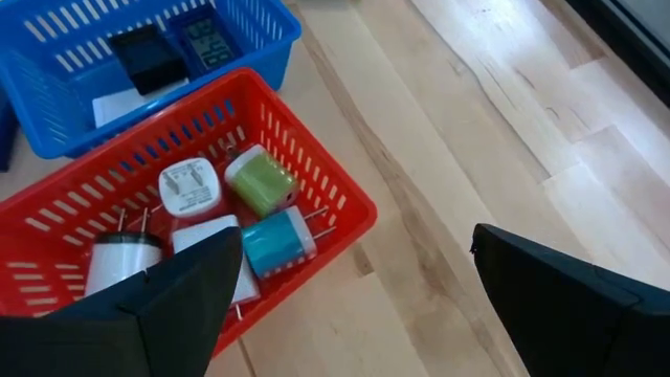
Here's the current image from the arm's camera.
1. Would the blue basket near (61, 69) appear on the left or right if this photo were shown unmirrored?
Left.
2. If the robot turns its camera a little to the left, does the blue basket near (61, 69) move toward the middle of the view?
Yes.
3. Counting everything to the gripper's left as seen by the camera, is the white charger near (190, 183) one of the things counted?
Yes.
